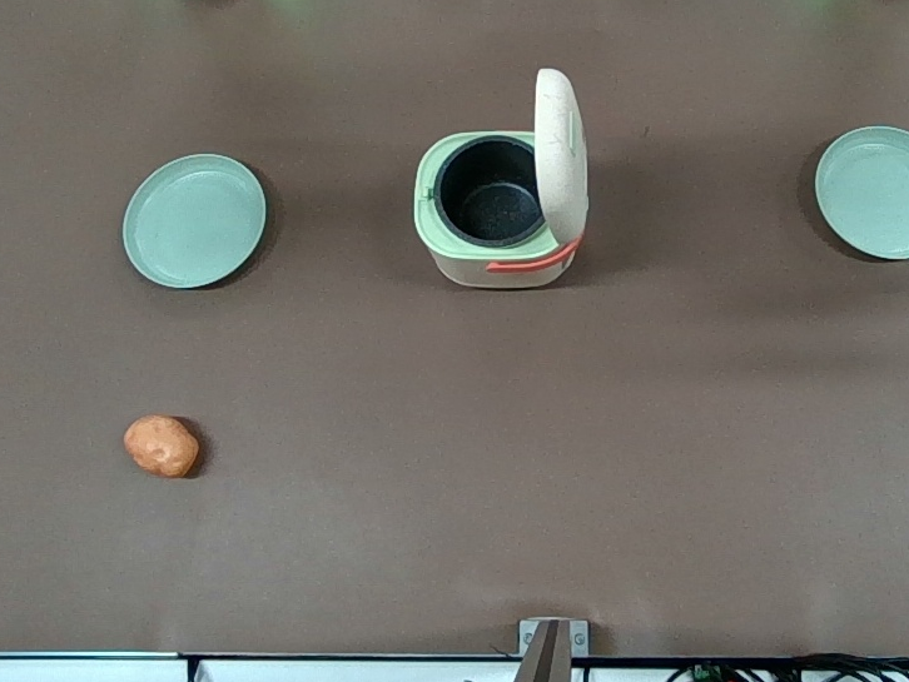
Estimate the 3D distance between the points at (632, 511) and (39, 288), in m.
0.854
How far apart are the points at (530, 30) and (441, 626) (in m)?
0.827
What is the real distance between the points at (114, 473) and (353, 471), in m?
0.301
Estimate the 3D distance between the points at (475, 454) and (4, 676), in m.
0.599
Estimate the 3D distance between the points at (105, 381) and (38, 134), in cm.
40.4
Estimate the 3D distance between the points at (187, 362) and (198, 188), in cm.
25.1
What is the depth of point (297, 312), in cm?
111.5
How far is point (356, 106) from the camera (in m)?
1.217
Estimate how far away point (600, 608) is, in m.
0.965
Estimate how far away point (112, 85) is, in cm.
123.7
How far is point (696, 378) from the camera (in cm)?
106.6
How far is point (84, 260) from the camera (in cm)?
114.2
